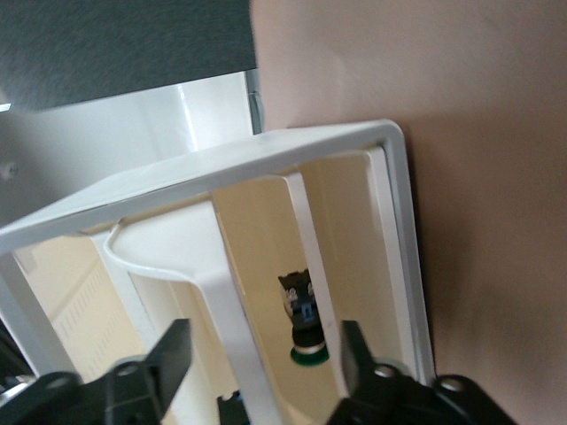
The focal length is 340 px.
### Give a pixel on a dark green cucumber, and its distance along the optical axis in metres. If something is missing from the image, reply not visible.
not visible

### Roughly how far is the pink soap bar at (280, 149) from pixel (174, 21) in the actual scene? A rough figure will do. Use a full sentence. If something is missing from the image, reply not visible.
not visible

### Point to a white bar, then give the depth in metres. If something is missing from the image, reply not visible.
(231, 300), 0.18 m

